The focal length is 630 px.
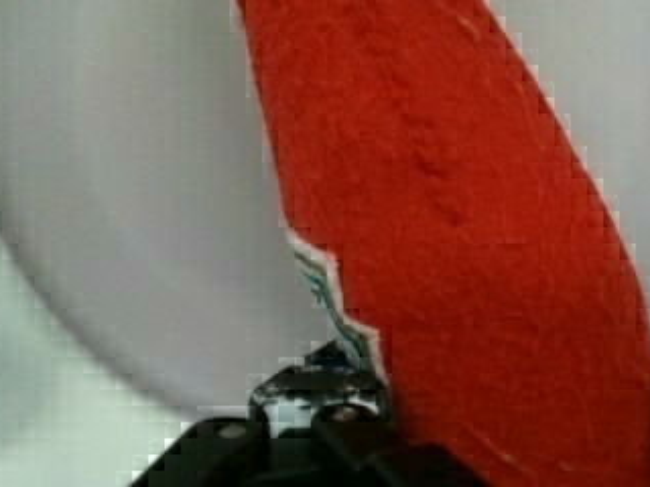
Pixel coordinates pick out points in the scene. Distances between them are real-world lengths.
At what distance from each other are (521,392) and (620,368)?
0.074 feet

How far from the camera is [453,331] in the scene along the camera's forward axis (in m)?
0.124

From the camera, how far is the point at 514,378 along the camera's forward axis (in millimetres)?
123

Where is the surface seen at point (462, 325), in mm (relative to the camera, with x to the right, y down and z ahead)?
(27, 16, 124)

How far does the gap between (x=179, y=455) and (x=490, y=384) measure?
0.200 ft

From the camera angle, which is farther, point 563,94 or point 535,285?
point 563,94

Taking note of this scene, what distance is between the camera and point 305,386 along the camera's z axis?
0.395 ft

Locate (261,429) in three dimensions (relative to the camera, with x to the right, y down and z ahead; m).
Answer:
(-0.011, 0.031, 0.106)

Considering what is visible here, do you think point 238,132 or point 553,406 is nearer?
point 553,406

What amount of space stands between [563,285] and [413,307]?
32mm

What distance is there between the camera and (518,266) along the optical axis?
0.417ft

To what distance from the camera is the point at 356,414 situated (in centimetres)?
10.9

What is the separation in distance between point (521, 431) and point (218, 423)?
59mm

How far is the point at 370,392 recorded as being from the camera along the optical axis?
121mm

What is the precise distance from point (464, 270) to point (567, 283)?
0.022 m

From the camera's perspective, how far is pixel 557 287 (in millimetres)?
128

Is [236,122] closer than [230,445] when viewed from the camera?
No

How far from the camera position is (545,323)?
0.125m

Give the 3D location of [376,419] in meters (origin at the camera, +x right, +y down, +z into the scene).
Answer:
(0.009, 0.030, 0.109)

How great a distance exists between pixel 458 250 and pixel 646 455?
57mm

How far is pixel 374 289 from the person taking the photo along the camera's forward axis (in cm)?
12.9
